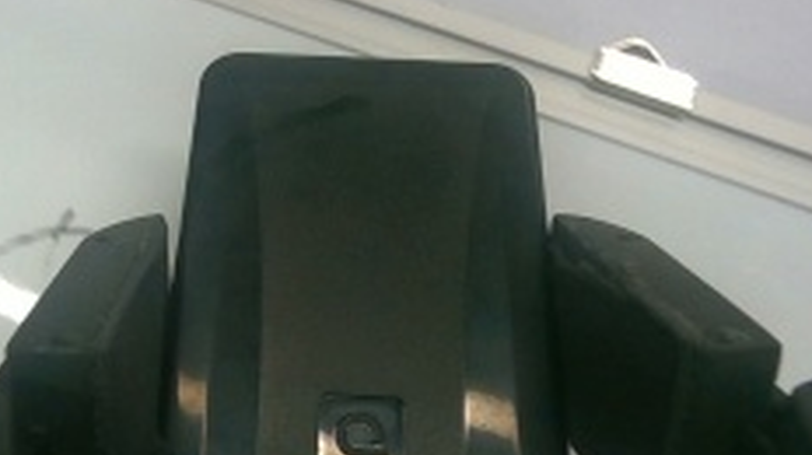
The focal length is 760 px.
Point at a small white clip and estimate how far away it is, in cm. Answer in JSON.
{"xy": [645, 68], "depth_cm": 14.5}
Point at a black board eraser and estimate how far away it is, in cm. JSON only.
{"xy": [358, 390], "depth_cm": 8.4}
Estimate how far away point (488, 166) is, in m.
0.098
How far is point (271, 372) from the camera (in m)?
0.085
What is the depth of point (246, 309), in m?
0.089
